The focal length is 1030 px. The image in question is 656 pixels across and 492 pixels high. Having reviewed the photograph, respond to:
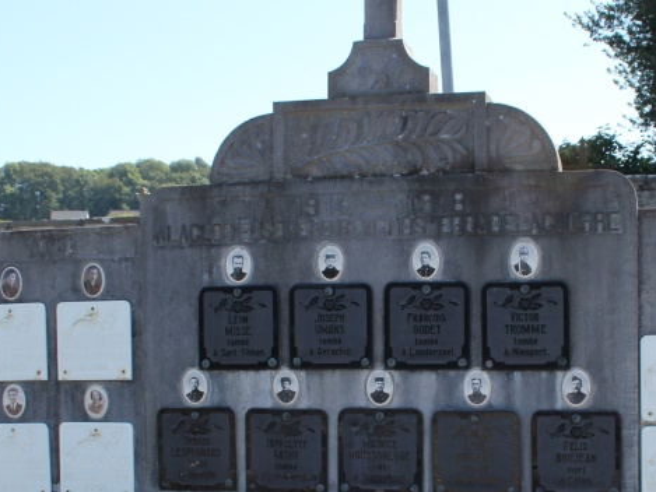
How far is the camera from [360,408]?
179 inches

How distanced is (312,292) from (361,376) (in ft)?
1.42

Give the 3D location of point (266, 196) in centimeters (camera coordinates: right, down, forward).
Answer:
(-27, -22, 471)

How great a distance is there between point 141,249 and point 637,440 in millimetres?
2399

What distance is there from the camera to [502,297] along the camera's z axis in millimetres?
4350

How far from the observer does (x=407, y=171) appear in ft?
15.1

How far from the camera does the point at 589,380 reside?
169 inches

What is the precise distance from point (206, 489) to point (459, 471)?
1.19 m

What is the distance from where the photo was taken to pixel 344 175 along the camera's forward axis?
15.2ft

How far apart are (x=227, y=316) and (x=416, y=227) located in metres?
0.95

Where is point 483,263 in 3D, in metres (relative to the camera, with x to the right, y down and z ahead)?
(0.67, 0.07, 4.42)

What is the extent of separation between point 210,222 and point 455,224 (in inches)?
44.3

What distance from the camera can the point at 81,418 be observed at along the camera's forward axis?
4948mm

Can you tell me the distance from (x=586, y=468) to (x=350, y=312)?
1.23 metres

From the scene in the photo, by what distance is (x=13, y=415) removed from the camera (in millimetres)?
5078

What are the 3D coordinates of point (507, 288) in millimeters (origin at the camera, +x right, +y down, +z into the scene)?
(762, 180, 4356)

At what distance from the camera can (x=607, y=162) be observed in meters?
27.6

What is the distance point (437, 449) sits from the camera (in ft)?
14.5
